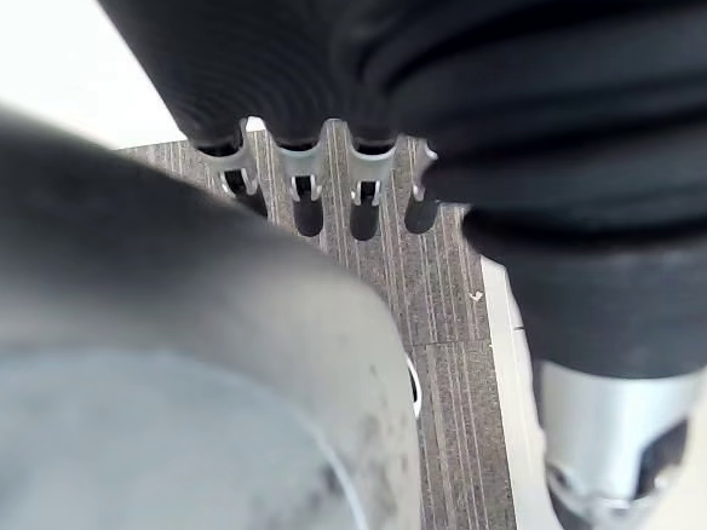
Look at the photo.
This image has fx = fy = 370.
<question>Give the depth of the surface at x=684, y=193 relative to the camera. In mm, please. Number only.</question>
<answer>46</answer>
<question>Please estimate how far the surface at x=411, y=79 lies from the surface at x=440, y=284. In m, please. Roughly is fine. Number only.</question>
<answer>0.61</answer>
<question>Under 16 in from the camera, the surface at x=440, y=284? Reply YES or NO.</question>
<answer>NO</answer>
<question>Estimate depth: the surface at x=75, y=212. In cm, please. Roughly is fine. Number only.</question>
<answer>10</answer>
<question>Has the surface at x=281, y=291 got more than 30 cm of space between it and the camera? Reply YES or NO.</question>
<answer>NO</answer>
